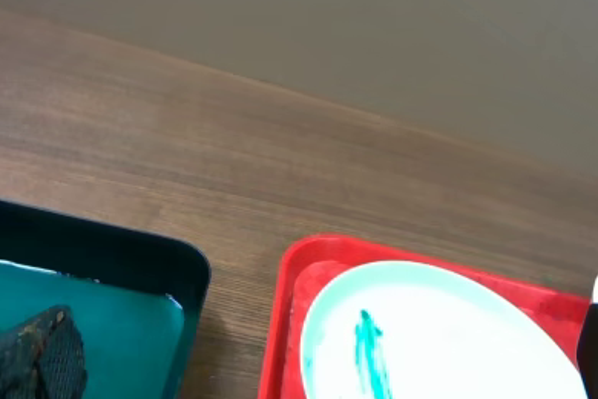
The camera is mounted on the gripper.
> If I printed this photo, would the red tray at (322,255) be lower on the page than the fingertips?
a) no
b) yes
a
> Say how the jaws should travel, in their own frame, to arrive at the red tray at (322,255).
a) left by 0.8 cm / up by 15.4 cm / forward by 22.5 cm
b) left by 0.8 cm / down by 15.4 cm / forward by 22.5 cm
b
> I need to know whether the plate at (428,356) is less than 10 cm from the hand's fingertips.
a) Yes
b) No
b
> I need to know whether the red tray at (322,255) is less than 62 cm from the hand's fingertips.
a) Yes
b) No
a
